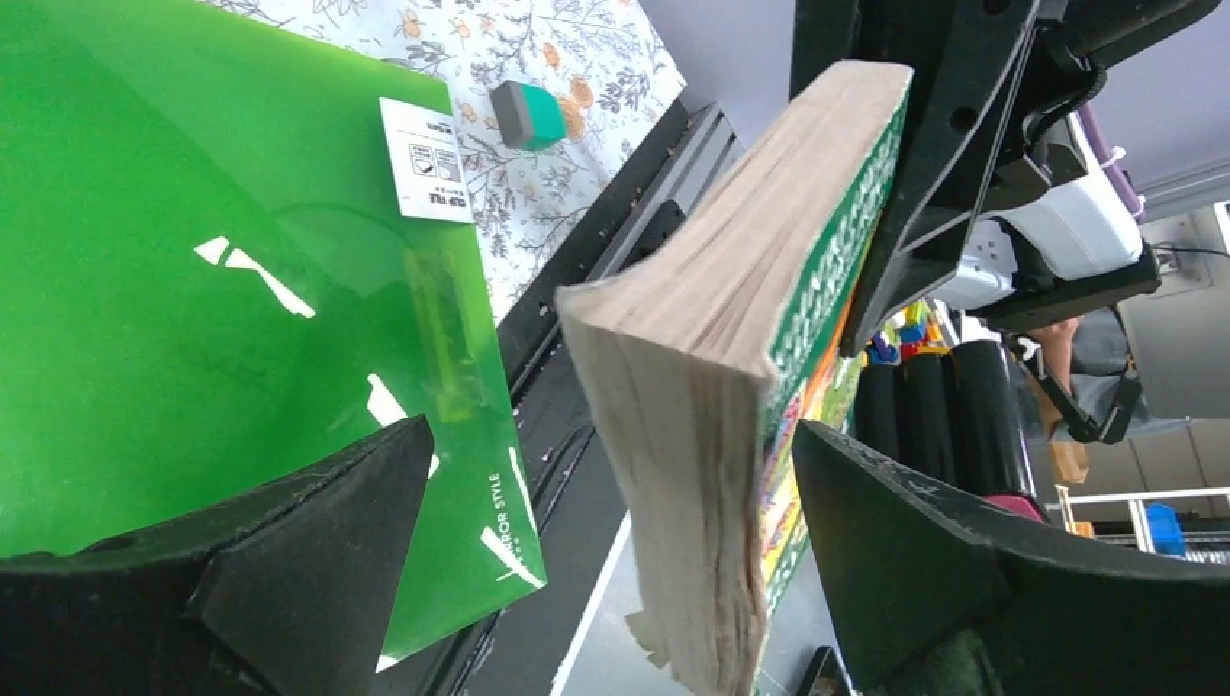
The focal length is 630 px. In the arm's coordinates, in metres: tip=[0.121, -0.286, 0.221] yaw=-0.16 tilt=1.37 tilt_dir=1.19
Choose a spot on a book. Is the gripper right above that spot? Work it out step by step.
Book: pixel (702, 332)
Going straight down, the gripper lands at: (289, 512)
Offset right in the image ≈ -0.024 m (as if seen from straight overhead; perspective puts the point's pixel right of the landing spot)
Offset up in the image ≈ 0.004 m
Image right, in the arm's axes = (cos(yaw), sin(yaw)) = (cos(-0.16), sin(-0.16)) = (0.987, -0.159)
Image up, in the arm's axes = (-sin(yaw), cos(yaw)) = (0.159, 0.987)
Move = offset right · image right + offset up · image up = -0.024 · (0.987, -0.159) + 0.004 · (0.159, 0.987) = (-0.023, 0.008) m
Goal = tip + move = (0.121, -0.286) + (-0.023, 0.008) = (0.098, -0.278) m
Distance to move = √((-0.023)² + 0.008²) = 0.024 m
Lined up (within 0.02 m)? 0.024 ≥ 0.02, so no
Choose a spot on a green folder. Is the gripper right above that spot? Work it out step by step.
Green folder: pixel (241, 315)
Going straight down, the gripper lands at: (289, 512)
Offset right in the image ≈ -0.037 m
Offset up in the image ≈ 0.081 m
Image right, in the arm's axes = (cos(yaw), sin(yaw)) = (cos(-0.16), sin(-0.16)) = (0.987, -0.159)
Image up, in the arm's axes = (-sin(yaw), cos(yaw)) = (0.159, 0.987)
Move = offset right · image right + offset up · image up = -0.037 · (0.987, -0.159) + 0.081 · (0.159, 0.987) = (-0.024, 0.086) m
Goal = tip + move = (0.121, -0.286) + (-0.024, 0.086) = (0.097, -0.200) m
Distance to move = √((-0.024)² + 0.086²) = 0.089 m
Lined up (within 0.02 m)? 0.089 ≥ 0.02, so no
